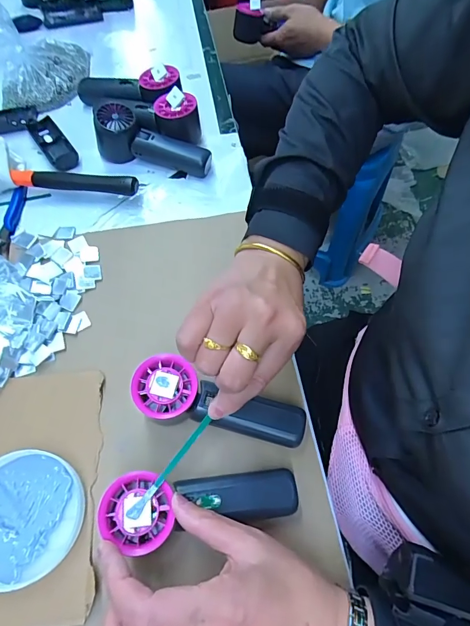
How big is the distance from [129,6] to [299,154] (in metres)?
0.650

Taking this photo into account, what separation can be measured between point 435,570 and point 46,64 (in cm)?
77.1

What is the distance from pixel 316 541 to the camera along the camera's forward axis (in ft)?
1.062

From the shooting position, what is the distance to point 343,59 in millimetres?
308

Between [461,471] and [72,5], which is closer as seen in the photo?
[461,471]

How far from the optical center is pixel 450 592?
255 mm

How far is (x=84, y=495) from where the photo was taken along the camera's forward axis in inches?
13.07

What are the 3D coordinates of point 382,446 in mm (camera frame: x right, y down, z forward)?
(127, 115, 322)

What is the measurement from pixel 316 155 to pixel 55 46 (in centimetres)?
53.6

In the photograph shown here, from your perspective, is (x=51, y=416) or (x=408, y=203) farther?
(x=408, y=203)

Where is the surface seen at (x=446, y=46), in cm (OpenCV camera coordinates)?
(14.3, -18.0, 25.3)

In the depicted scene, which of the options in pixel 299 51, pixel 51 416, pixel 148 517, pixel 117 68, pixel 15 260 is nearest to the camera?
pixel 148 517

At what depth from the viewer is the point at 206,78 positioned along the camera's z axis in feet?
2.032

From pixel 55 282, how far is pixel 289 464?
1.048 feet

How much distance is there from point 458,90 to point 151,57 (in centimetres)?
57.0

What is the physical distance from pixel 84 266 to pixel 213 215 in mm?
169

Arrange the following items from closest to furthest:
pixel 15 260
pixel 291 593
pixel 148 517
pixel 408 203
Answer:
pixel 291 593
pixel 148 517
pixel 15 260
pixel 408 203

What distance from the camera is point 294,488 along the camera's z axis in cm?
31.6

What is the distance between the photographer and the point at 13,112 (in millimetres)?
552

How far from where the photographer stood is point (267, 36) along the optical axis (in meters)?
0.771

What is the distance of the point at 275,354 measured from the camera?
26.3cm

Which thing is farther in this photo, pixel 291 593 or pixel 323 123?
pixel 323 123

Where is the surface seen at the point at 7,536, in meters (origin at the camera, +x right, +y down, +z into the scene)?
(-0.190, 0.186, 0.313)
